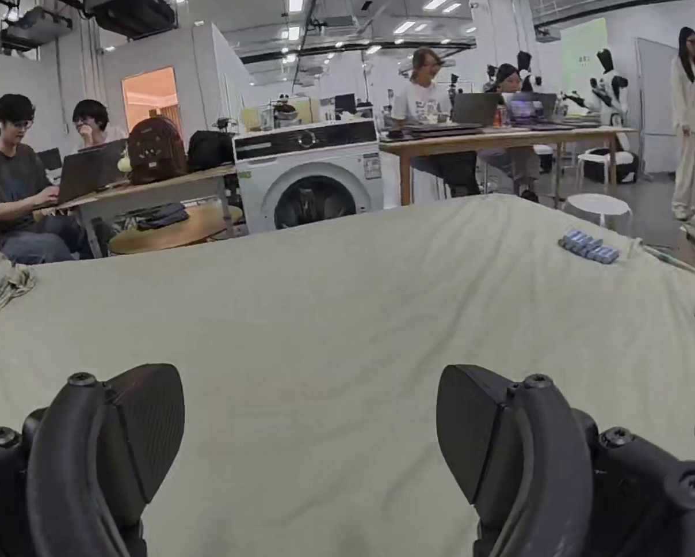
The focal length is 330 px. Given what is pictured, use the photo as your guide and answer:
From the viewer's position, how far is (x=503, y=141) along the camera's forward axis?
129.6 centimetres

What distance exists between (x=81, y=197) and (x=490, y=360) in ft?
5.127

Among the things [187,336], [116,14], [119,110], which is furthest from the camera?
[119,110]

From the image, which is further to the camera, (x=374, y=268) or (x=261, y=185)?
(x=261, y=185)

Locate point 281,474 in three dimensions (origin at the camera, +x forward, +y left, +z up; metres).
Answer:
(0.273, 0.055, -0.186)

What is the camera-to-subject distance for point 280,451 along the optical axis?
29.6cm

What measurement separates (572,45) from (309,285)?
556.5cm

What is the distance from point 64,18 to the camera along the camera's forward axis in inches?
106.73

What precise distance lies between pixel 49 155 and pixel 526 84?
6.822 meters

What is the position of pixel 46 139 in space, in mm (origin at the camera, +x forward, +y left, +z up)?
(3512, 5036, 2107)

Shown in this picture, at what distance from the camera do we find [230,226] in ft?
4.773

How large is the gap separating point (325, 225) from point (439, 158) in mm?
1472

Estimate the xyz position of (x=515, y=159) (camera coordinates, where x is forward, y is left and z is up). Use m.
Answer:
(2.042, -1.218, 0.789)

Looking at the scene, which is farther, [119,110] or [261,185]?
[119,110]

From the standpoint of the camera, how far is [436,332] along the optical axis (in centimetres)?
43.9

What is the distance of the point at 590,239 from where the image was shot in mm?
597

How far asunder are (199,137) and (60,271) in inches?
30.98

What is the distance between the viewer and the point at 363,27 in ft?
21.171

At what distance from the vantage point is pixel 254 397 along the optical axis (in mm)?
362

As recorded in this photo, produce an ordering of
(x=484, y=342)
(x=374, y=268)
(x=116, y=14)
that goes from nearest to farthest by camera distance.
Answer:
(x=484, y=342)
(x=374, y=268)
(x=116, y=14)

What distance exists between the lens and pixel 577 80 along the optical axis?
348.0cm

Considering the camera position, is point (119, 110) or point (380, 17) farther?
point (380, 17)

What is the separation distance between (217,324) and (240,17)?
7.886 metres
